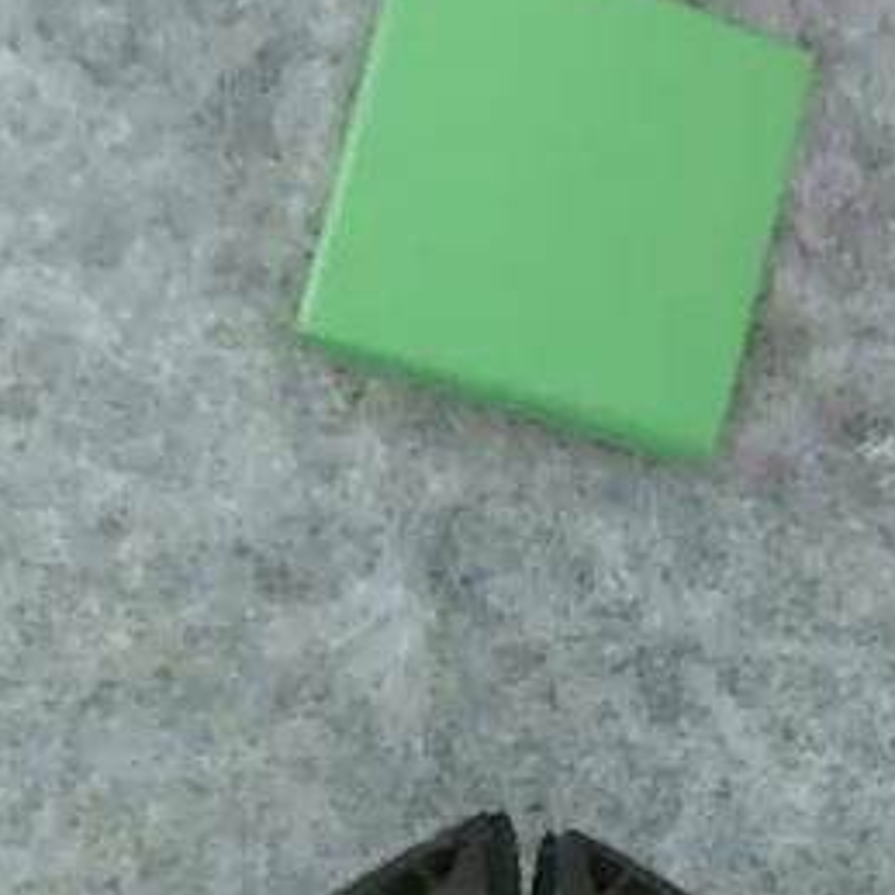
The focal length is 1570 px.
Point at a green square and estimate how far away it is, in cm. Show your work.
Position in the image: (554, 181)
Endpoints: (345, 124), (771, 243)
Apparent size = √((771 − 345)² + (243 − 124)²) = 442 px
Physical size ≈ 3.5 cm
Distance from the camera = focal length × physical size ÷ apparent size = 1570 × 3.5 ÷ 442 = 12.4 cm
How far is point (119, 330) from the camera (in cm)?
12.5
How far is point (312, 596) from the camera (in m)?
0.128
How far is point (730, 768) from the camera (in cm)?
13.7
